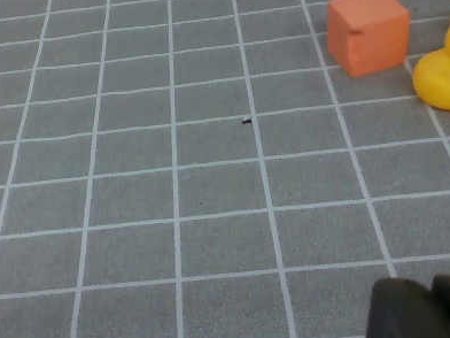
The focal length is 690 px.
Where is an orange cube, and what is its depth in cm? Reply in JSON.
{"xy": [366, 22], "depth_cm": 43.4}
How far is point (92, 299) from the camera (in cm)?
35.1
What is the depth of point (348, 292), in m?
0.329
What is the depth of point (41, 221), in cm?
40.2
